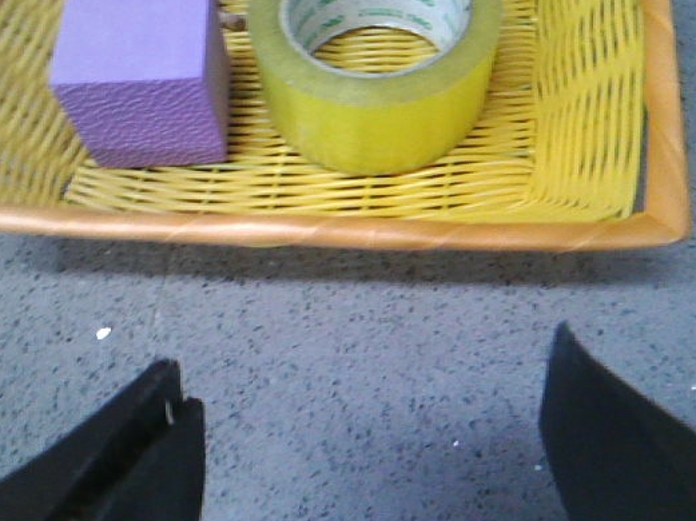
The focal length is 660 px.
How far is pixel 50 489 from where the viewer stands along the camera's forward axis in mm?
77

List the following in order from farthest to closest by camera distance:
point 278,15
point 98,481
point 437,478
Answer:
point 278,15
point 437,478
point 98,481

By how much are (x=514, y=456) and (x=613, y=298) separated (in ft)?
0.26

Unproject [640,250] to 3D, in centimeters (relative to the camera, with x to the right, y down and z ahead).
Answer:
(12.6, -0.4, 28.5)

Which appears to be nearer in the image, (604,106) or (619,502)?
(619,502)

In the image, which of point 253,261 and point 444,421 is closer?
point 444,421

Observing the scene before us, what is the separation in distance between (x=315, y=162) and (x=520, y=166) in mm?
94

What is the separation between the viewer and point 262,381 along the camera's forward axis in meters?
0.27

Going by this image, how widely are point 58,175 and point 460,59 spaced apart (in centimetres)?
18.5

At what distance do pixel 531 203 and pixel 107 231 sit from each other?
0.552 feet

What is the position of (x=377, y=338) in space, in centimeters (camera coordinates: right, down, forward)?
(1.2, 3.2, 27.6)

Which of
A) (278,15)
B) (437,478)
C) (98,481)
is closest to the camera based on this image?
(98,481)

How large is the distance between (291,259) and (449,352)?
0.263ft

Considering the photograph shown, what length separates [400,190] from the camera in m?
0.30

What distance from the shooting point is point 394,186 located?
298 millimetres

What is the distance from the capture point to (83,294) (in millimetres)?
294

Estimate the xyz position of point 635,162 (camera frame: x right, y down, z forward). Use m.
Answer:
(0.106, -0.036, 0.241)

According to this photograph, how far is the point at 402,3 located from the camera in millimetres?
323

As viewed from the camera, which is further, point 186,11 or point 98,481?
point 186,11

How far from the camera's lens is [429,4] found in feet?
1.02

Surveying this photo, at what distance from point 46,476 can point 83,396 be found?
0.21 meters

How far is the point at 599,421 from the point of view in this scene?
0.304ft

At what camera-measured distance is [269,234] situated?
0.743 ft
